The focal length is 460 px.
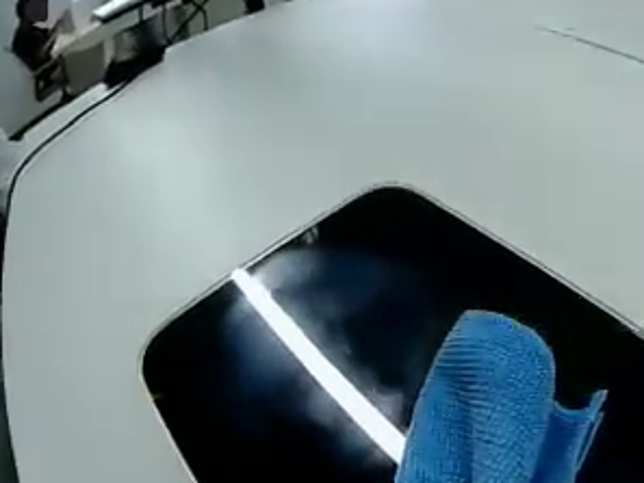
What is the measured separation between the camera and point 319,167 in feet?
0.883

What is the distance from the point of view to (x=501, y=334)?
124 mm

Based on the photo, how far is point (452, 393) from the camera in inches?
4.59

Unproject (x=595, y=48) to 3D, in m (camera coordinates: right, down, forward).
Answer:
(0.257, -0.209, 0.376)

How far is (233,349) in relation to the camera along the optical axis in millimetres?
176

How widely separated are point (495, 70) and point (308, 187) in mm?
204

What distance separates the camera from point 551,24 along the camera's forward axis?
44.4 centimetres

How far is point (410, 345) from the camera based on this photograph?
15.7cm

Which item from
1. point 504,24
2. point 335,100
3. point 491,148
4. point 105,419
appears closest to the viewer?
point 105,419

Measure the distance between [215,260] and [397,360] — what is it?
0.114 meters

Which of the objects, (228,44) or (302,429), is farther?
(228,44)

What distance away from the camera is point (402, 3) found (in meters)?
0.590

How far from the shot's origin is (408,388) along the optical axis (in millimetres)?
144

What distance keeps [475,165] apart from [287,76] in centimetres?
23.3

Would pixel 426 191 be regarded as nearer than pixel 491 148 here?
Yes

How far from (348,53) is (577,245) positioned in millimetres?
329

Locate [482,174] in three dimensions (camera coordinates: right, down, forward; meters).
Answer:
(0.084, -0.038, 0.234)

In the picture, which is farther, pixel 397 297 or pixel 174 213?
pixel 174 213

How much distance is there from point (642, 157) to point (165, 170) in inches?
12.54

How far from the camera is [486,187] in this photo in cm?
22.3

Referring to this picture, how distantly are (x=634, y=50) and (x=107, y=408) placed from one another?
0.526 m

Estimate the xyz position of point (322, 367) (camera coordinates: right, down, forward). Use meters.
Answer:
(-0.001, 0.044, 0.159)

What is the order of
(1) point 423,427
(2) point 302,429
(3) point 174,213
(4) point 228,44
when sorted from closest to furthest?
1. (1) point 423,427
2. (2) point 302,429
3. (3) point 174,213
4. (4) point 228,44
